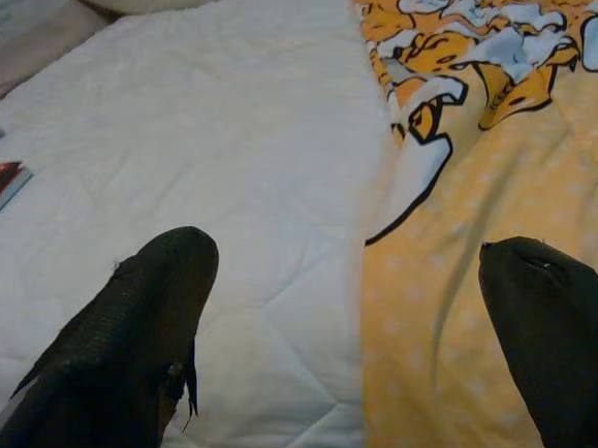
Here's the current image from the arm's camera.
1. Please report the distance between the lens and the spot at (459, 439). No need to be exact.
The depth is 0.29 m.
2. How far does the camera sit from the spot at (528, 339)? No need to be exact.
Estimated at 0.08 m.
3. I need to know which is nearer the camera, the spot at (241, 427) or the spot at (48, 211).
The spot at (241, 427) sits closer.
